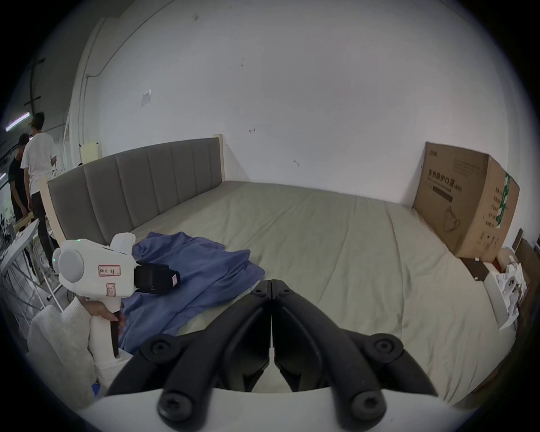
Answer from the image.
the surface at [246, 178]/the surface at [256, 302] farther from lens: The surface at [246, 178].
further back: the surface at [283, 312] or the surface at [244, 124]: The surface at [244, 124].
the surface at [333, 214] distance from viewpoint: 71.4 cm.
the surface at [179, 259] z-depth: 40.8 cm.
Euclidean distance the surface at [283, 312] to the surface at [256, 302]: 1.5 cm.
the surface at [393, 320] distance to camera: 24.3 cm.
